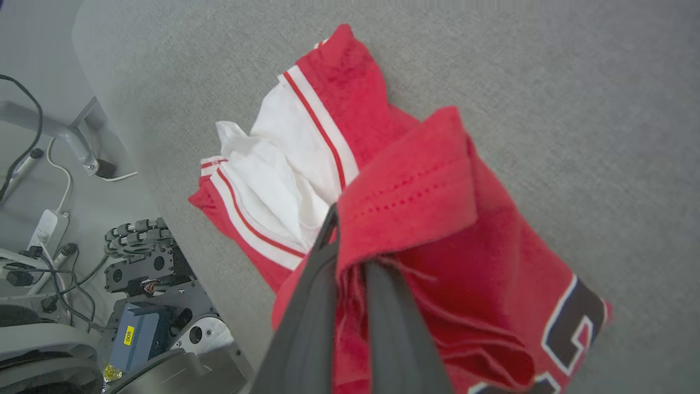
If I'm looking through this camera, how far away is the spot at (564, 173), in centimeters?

Maybe 15.7 cm.

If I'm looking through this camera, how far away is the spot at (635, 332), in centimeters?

Maybe 13.2 cm.

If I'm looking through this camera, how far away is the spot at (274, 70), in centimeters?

Maybe 23.6 cm.

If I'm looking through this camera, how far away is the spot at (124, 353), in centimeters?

Maybe 45.5 cm.

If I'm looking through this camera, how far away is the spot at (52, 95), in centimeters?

Maybe 73.0 cm.

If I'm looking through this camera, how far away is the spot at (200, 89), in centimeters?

Maybe 26.3 cm.

